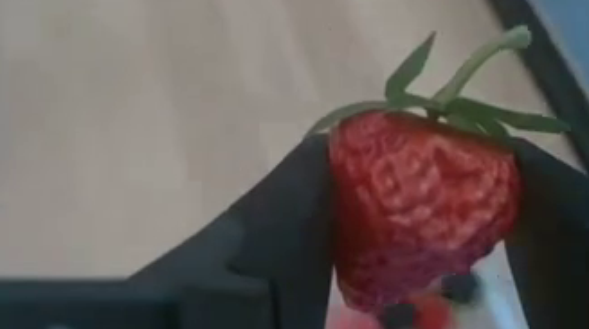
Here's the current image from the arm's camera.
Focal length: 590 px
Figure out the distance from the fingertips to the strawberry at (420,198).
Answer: 22 mm.
